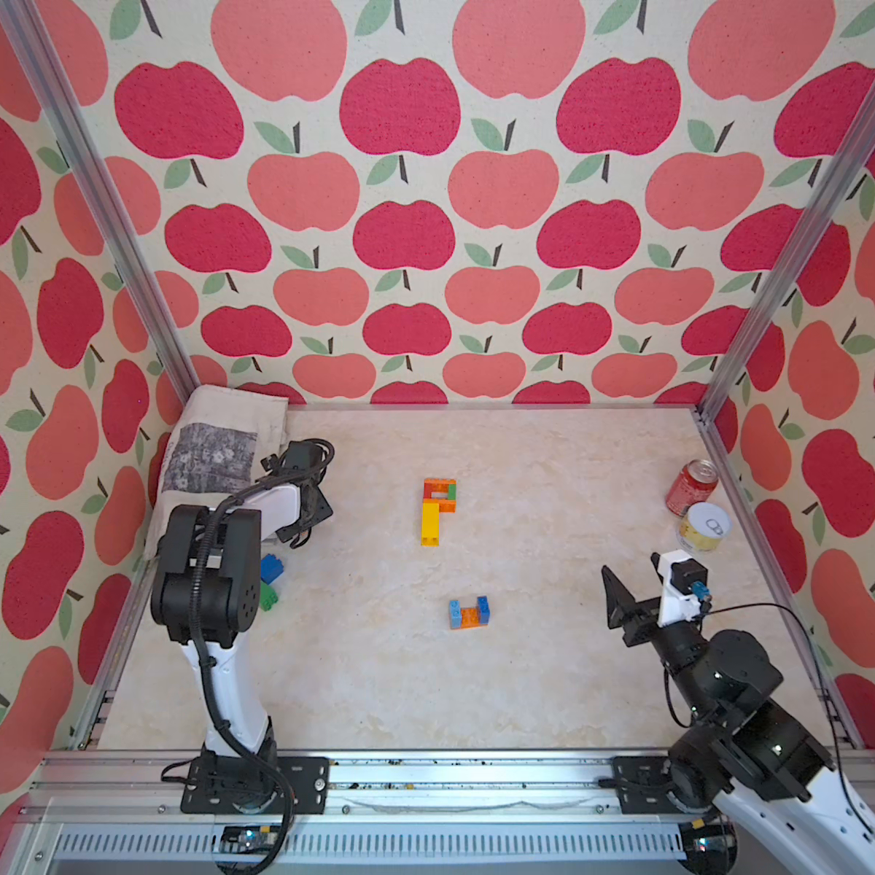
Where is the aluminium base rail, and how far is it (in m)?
(383, 814), 0.735 m
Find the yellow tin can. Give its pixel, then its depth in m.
(702, 527), 0.962 m
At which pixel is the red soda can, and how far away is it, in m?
(696, 482), 0.965 m
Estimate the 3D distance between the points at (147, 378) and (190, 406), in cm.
10.2
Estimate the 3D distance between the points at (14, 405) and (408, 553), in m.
0.644
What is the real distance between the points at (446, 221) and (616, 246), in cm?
32.4
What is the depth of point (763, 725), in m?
0.568
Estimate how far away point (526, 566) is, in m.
0.983
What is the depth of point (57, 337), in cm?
79.5
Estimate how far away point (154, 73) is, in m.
0.792
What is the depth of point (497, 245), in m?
0.999
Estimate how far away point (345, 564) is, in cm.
99.0
